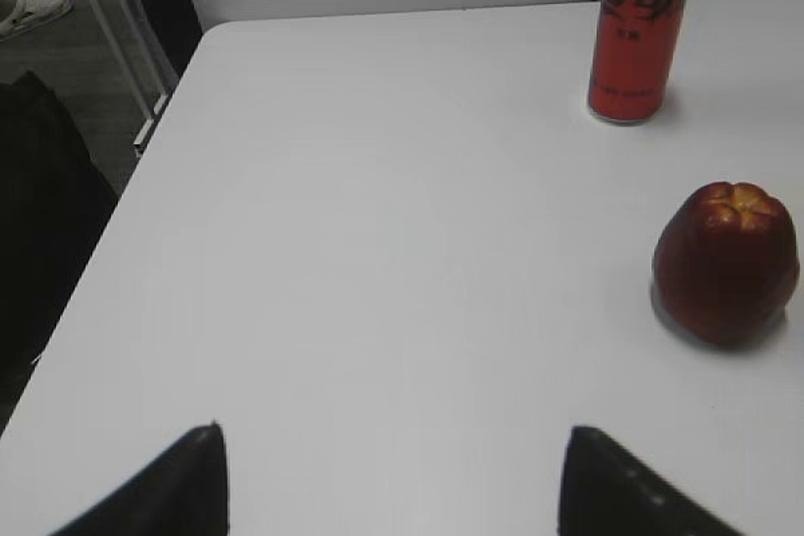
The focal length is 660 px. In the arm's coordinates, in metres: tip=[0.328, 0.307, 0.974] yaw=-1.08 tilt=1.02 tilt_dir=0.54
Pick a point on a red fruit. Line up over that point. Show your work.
Red fruit: at (727, 265)
Where the gripper would land: below the image
Offset right in the image ≈ 0.158 m
Offset up in the image ≈ 0.168 m
Image right, in the arm's axes = (cos(yaw), sin(yaw)) = (cos(-1.08), sin(-1.08)) = (0.471, -0.882)
Image up, in the arm's axes = (-sin(yaw), cos(yaw)) = (0.882, 0.471)
Move = offset right × image right + offset up × image up = 0.158 × (0.471, -0.882) + 0.168 × (0.882, 0.471) = (0.223, -0.060) m
Target = tip + move = (0.328, 0.307) + (0.223, -0.060) = (0.551, 0.247) m
Length of the move = √(0.223² + (-0.060)²) = 0.231 m
Lined up before moving (within 0.02 m)? 0.231 ≥ 0.02, so no
